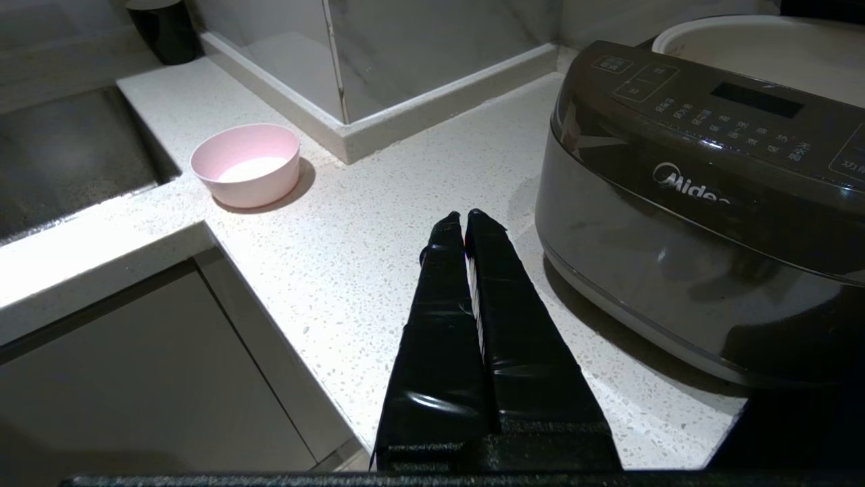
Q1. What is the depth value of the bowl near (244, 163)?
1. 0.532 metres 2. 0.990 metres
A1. 1

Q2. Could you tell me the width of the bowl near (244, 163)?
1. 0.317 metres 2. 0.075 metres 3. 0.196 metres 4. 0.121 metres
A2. 4

